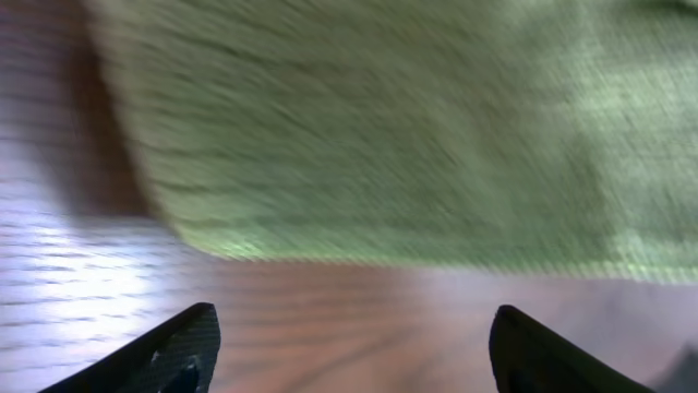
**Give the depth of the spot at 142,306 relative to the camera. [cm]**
10.7 centimetres.

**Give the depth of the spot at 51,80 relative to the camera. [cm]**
7.5 centimetres.

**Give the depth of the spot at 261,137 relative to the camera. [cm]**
10.1 centimetres.

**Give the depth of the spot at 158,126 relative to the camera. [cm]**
8.9 centimetres.

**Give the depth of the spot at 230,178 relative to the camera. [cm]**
10.2 centimetres.

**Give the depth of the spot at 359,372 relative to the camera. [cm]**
18.2 centimetres.

